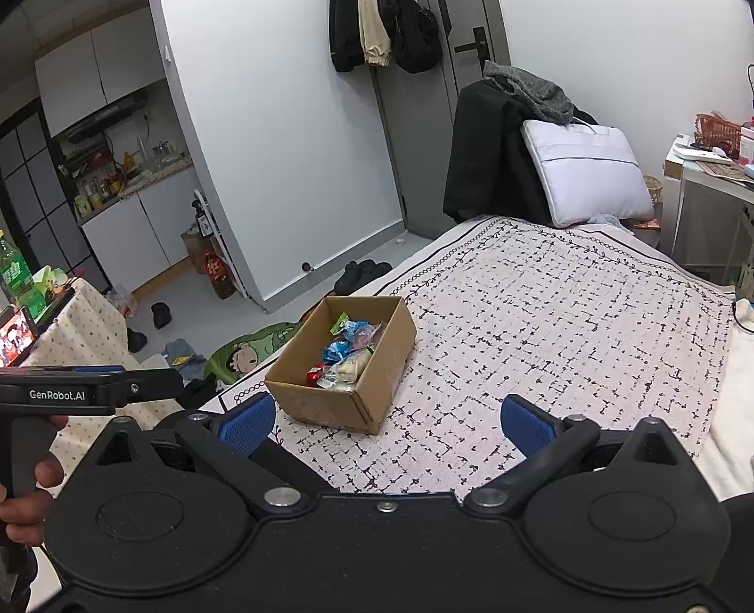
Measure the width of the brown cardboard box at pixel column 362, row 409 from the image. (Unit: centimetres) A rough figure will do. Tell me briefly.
It's about 18 centimetres across.
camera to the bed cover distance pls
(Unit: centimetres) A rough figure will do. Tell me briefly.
Approximately 52 centimetres.
